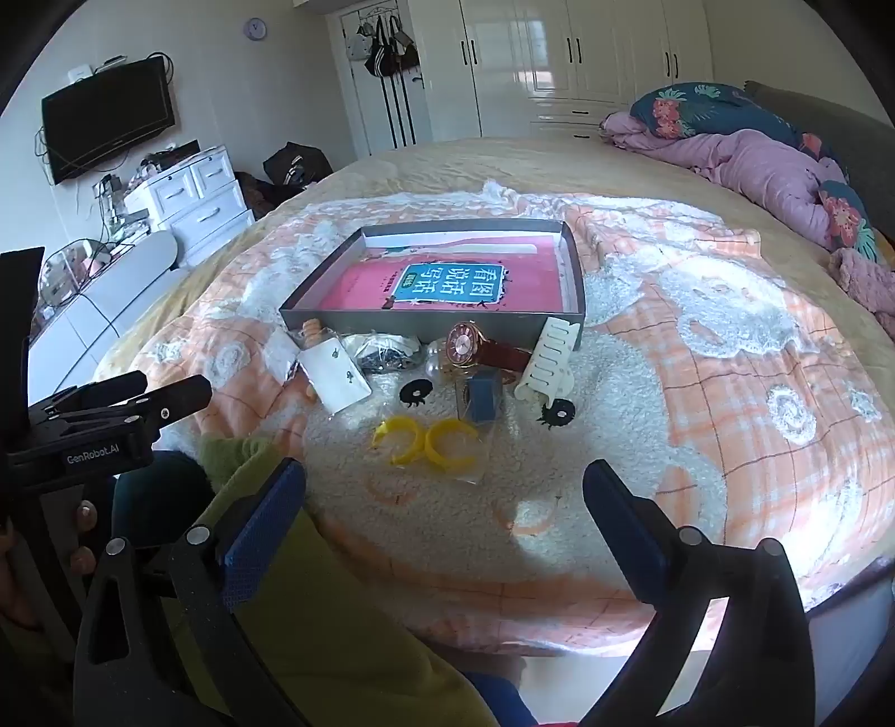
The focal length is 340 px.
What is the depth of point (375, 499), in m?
0.21
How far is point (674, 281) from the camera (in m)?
0.35
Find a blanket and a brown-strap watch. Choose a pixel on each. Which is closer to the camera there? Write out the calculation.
Blanket: pixel (722, 395), depth ≈ 20.8 cm
Brown-strap watch: pixel (467, 349), depth ≈ 24.3 cm
Depths: 20.8 < 24.3
Closer to the camera: blanket
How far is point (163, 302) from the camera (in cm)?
54.3
